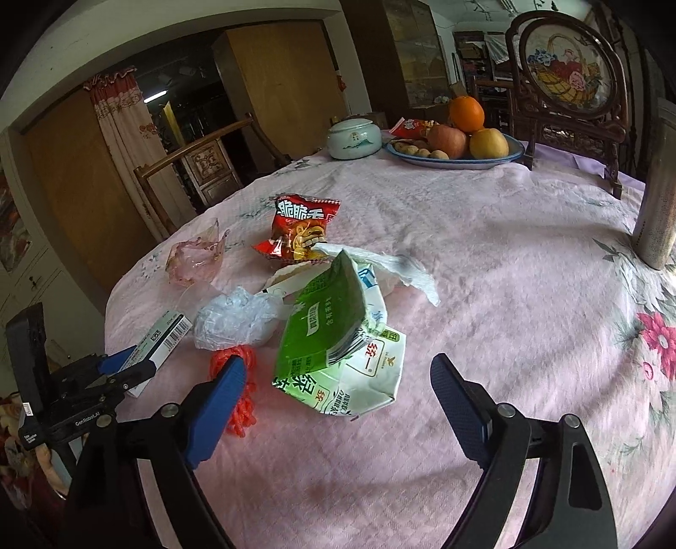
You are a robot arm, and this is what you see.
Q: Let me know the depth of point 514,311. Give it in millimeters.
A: 173mm or so.
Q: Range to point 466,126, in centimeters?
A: About 38.0cm.
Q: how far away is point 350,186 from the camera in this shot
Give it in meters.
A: Around 0.422m.
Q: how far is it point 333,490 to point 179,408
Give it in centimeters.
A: I get 10.3cm.
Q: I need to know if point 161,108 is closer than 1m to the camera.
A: No.
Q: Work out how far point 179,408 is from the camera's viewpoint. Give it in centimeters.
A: That's 7.1cm.
